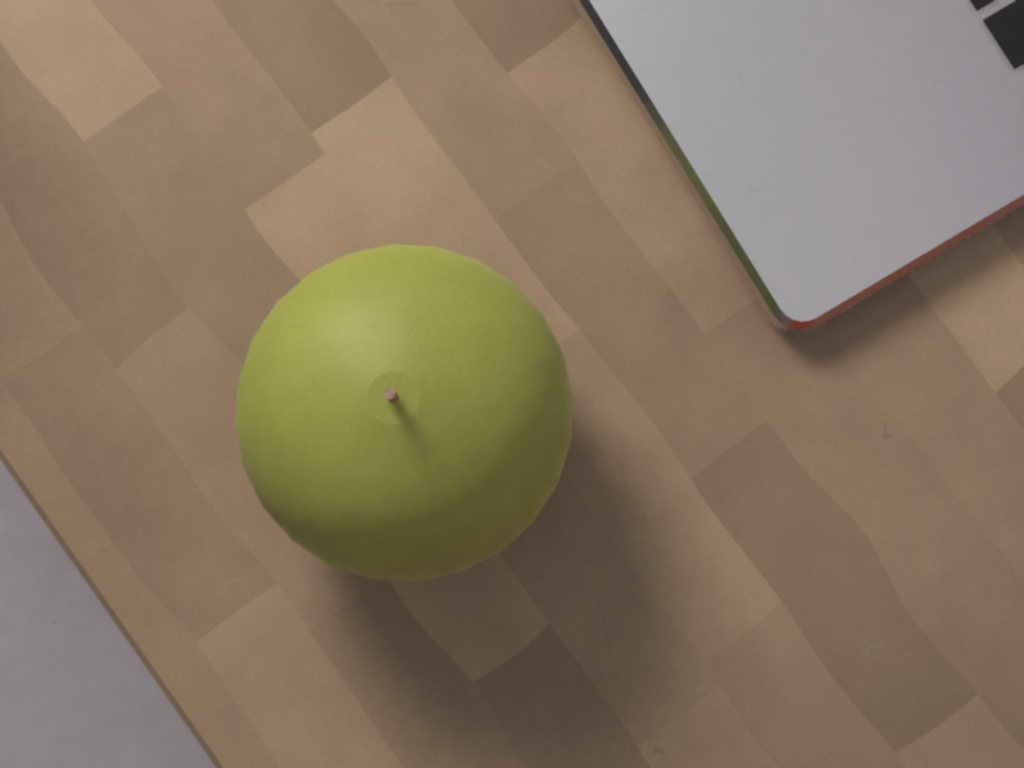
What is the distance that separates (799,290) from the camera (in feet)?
1.411

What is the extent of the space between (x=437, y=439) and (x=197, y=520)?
10.3cm

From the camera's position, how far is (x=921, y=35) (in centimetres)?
43.7

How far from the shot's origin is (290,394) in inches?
14.51

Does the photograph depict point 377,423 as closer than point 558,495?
Yes

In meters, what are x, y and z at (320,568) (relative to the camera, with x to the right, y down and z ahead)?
(-0.052, 0.050, 0.435)

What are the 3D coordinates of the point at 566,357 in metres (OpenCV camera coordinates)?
(0.015, -0.007, 0.441)

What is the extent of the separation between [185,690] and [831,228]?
213 mm

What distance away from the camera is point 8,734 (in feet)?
4.453

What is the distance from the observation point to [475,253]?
44.4cm

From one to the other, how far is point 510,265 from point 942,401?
0.124m

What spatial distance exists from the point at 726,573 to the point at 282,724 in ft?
0.413

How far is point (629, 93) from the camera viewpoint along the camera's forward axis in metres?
0.446

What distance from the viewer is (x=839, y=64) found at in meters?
0.437

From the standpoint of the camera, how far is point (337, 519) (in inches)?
14.57

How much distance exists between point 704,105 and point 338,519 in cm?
15.5

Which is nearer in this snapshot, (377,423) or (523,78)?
(377,423)

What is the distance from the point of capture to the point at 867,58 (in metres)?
0.437

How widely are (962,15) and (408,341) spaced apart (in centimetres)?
18.7

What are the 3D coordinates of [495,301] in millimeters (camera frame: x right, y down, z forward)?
(-4, -19, 378)
